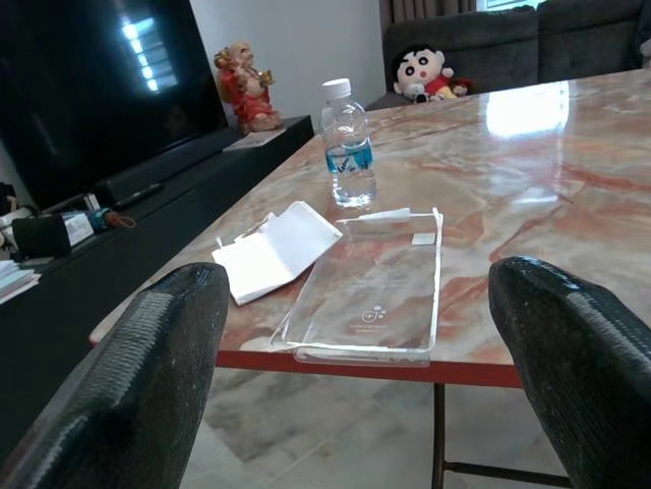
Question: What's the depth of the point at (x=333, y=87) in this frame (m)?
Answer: Estimated at 0.436 m.

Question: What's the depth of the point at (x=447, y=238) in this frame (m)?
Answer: Estimated at 0.376 m.

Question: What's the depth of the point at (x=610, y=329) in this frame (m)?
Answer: Estimated at 0.064 m.

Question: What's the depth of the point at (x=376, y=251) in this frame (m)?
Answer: Estimated at 0.385 m.

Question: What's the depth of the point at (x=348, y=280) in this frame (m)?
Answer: Estimated at 0.350 m.

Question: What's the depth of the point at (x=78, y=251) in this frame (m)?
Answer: Estimated at 1.024 m.

